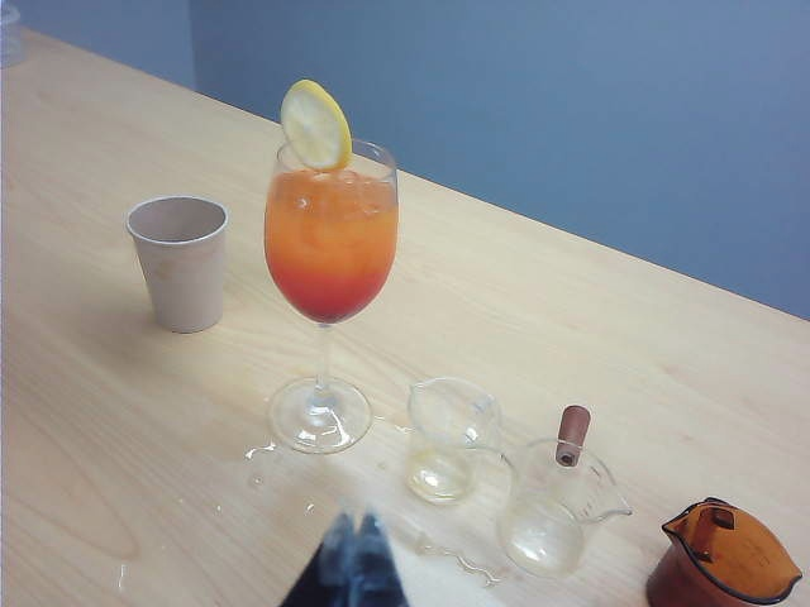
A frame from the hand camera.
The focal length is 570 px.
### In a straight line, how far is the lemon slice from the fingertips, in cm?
~27.2 cm

